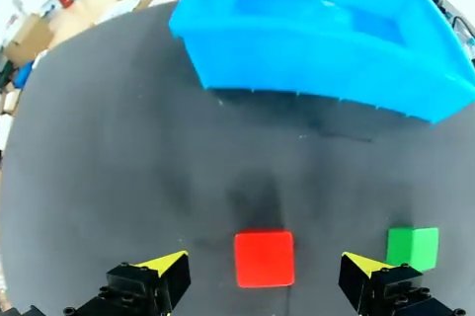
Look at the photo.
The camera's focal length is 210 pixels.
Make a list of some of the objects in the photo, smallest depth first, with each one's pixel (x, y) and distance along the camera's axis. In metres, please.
1. red cube: [263, 258]; 0.101 m
2. green cube: [418, 248]; 0.105 m

